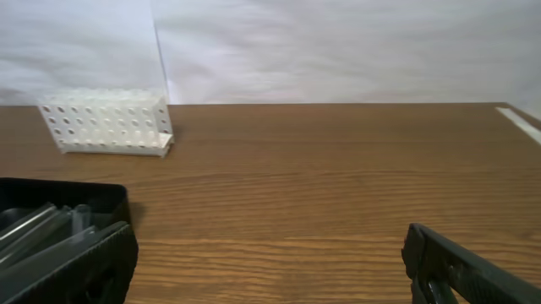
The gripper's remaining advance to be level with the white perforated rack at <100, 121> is 0.334 meters.
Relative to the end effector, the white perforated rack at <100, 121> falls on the left.
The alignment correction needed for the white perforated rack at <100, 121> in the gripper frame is 0.276 meters left and 0.087 meters down.
